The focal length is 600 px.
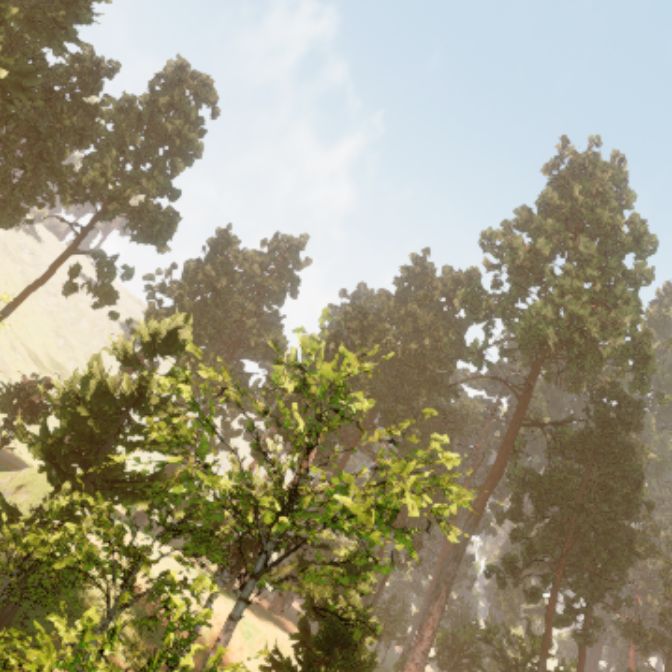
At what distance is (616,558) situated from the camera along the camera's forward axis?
1774 inches

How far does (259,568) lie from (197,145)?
34426 millimetres

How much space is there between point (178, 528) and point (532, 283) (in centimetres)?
4134

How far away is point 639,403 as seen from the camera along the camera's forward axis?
51.2 m

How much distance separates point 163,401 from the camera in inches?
1179

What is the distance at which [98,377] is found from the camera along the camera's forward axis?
2635 centimetres

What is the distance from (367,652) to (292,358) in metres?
20.5

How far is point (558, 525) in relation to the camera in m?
49.5

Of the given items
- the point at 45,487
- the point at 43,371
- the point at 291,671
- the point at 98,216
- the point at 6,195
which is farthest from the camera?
the point at 43,371

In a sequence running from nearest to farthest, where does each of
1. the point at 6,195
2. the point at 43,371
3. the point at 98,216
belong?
the point at 6,195
the point at 98,216
the point at 43,371

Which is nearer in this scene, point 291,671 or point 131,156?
point 291,671

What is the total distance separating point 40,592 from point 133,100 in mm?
35703

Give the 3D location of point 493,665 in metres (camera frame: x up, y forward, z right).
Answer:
(-35.30, 66.90, 17.41)

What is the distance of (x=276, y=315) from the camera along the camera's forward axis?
6169 centimetres

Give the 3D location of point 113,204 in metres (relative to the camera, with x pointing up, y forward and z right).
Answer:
(8.75, 39.70, -14.27)

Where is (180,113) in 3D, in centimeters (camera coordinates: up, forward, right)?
(1717, 4545, -1163)

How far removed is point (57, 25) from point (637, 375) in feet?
161

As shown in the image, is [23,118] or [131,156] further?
[131,156]

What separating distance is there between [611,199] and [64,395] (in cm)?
5099

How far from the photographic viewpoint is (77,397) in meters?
26.0

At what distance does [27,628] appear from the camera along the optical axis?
26.8 metres

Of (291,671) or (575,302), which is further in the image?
(575,302)

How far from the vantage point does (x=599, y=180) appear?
188 feet
